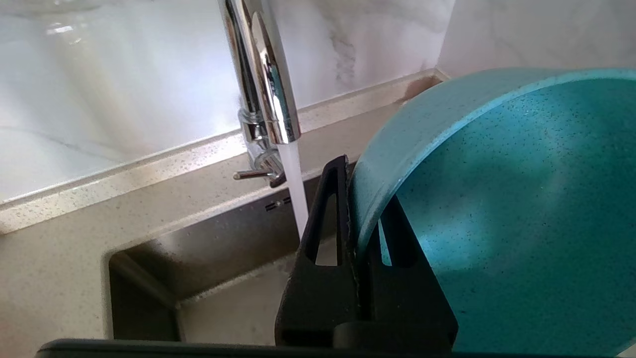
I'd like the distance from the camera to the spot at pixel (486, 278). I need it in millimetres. 150 mm
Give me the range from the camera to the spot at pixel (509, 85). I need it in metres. 0.079 m
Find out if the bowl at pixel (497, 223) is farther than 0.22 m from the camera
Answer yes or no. no
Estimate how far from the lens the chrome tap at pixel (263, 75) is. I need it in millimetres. 222 mm
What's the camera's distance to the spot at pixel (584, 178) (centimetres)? 13.1 cm
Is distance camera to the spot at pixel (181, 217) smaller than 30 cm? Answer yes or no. no
